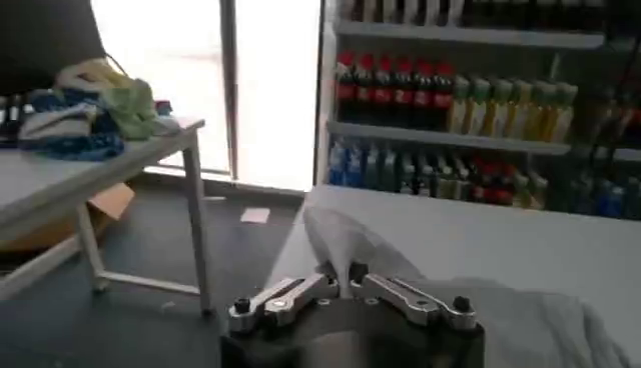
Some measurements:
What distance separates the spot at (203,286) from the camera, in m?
About 1.22 meters.
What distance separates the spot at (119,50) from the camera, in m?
About 2.00 meters.
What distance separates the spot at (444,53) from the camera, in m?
About 1.43 meters.
